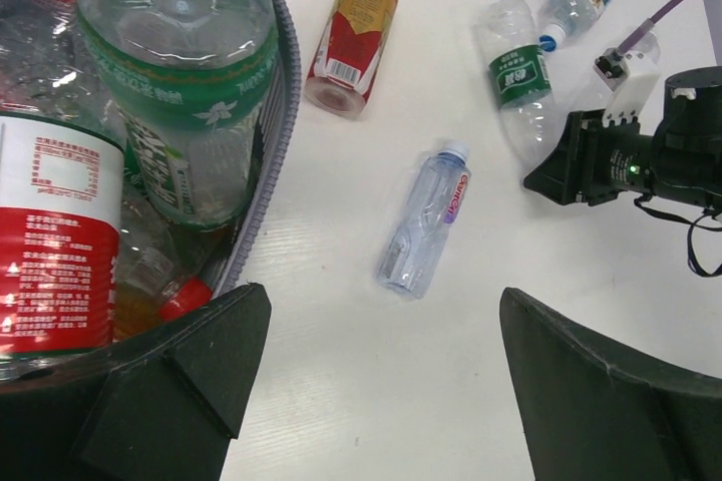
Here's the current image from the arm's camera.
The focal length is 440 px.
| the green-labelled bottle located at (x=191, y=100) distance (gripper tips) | 0.095 m |
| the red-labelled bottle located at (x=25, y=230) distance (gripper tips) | 0.133 m |
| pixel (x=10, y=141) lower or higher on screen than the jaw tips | higher |
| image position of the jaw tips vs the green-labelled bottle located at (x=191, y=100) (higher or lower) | lower |
